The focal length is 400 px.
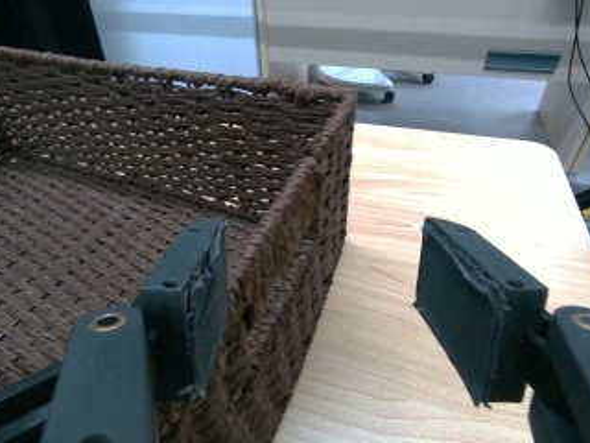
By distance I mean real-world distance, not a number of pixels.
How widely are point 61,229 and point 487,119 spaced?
1.836 m

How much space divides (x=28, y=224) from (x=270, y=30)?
1337 millimetres

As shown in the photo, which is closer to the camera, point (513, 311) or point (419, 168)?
point (513, 311)

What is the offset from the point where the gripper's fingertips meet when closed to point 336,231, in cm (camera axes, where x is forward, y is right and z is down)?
(15.7, 2.0, 0.0)

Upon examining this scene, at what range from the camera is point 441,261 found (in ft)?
0.299

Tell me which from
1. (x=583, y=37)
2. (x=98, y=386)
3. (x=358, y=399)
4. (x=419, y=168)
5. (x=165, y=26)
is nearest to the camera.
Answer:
(x=98, y=386)

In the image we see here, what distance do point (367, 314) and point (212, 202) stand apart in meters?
0.156

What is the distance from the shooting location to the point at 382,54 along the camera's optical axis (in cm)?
140.0

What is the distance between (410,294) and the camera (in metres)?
0.277

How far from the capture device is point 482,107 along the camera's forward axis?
6.041ft

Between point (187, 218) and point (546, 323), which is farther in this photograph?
point (187, 218)

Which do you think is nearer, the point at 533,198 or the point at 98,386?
the point at 98,386

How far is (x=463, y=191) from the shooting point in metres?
0.369

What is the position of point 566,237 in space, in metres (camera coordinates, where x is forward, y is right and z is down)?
(0.317, 0.215, 0.012)

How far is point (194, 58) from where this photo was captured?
161.3 cm

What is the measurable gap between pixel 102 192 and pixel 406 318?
0.925ft

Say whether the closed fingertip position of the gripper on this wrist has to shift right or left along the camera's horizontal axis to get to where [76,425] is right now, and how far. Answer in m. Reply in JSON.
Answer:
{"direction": "left", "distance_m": 0.033}

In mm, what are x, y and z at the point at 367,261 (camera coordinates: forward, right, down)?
(304, 55, 30)

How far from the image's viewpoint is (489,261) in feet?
0.262

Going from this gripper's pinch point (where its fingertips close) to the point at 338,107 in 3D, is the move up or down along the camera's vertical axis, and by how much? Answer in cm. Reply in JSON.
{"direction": "up", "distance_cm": 6.9}

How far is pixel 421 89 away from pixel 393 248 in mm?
1911

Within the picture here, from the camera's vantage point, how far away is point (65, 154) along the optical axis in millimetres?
384

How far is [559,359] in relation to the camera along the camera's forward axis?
61 millimetres

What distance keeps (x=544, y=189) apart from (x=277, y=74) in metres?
1.436

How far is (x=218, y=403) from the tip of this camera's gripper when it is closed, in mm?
56

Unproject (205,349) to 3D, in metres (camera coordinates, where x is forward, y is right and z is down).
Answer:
(0.079, -0.018, 0.025)

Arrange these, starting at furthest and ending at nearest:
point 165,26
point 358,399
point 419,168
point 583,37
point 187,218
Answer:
point 165,26 > point 583,37 > point 419,168 > point 187,218 > point 358,399
